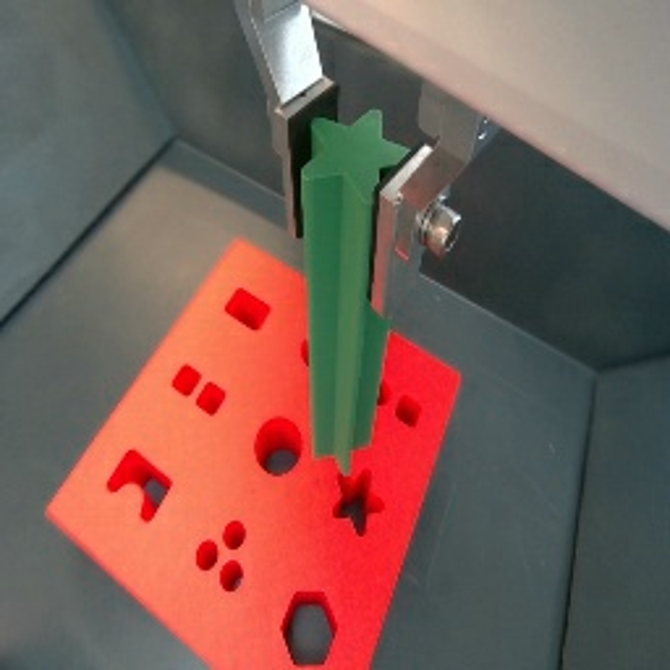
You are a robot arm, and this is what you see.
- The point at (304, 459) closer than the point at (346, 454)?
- No.
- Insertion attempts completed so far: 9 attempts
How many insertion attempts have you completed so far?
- 9 attempts
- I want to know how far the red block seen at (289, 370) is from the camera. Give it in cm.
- 33.9 centimeters.
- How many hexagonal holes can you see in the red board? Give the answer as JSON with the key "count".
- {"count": 1}
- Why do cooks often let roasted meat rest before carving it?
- Resting helps the meat hold on to its juices when it is cut.
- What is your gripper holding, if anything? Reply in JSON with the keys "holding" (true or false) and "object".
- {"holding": true, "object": "green star-shaped peg"}
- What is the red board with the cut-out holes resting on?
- The grey bin floor
